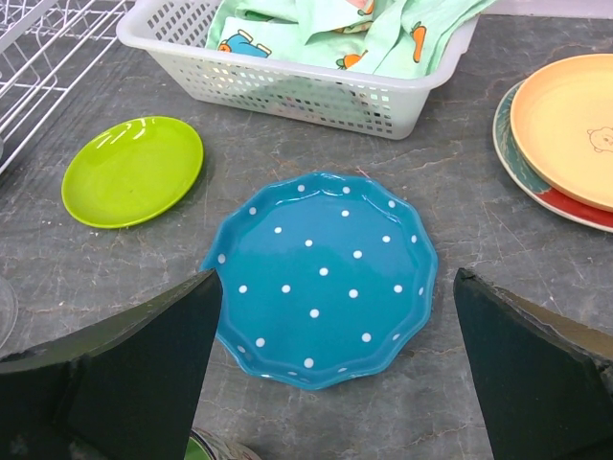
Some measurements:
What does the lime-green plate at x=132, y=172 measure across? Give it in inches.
5.9
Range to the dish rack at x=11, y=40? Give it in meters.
0.442
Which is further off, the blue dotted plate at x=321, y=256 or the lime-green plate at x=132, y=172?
lime-green plate
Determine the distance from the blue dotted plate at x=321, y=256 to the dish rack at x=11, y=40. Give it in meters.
0.414
